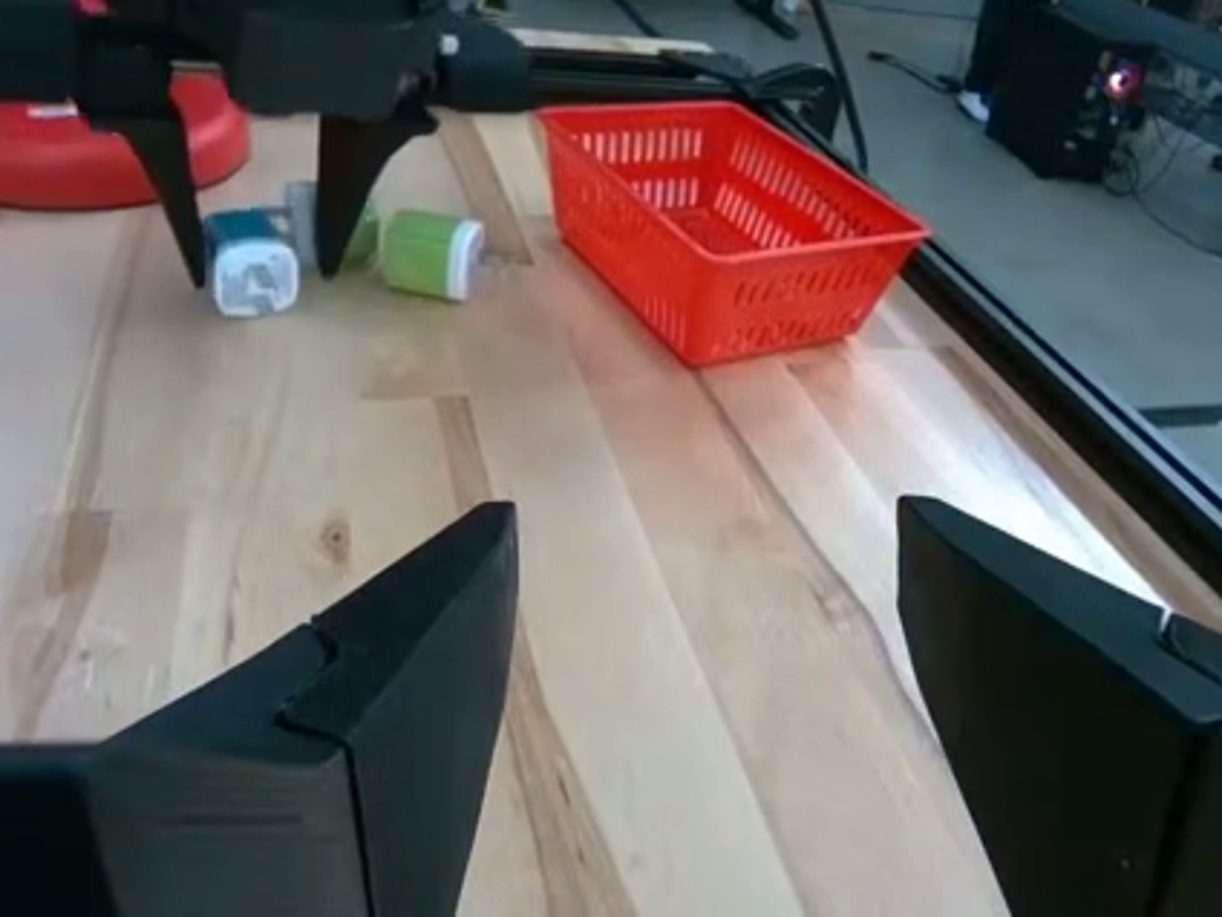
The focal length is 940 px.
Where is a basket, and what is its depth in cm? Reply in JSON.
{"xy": [799, 263], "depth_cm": 35.3}
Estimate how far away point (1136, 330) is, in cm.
238.0
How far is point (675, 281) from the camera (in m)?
0.362
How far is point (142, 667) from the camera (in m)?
0.228
